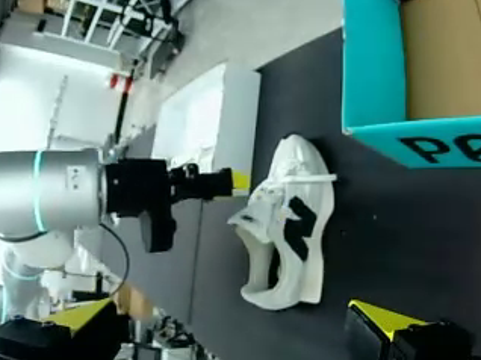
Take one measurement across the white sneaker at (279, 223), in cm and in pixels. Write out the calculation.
Real span ~ 28.2 cm
Endpoints: (267, 309), (292, 135)
Span in pixels = sqrt((292 - 267)**2 + (309 - 135)**2) = 176 px
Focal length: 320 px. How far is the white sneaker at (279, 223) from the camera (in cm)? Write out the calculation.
Distance from the camera = focal length * real span / span in pixels = 320 * 28.2 / 176 = 51.3 cm
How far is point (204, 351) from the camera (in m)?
2.045
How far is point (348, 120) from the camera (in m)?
0.315
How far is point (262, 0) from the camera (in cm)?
223.8
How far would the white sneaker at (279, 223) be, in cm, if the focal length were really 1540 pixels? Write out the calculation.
Distance from the camera = focal length * real span / span in pixels = 1540 * 28.2 / 176 = 246.8 cm
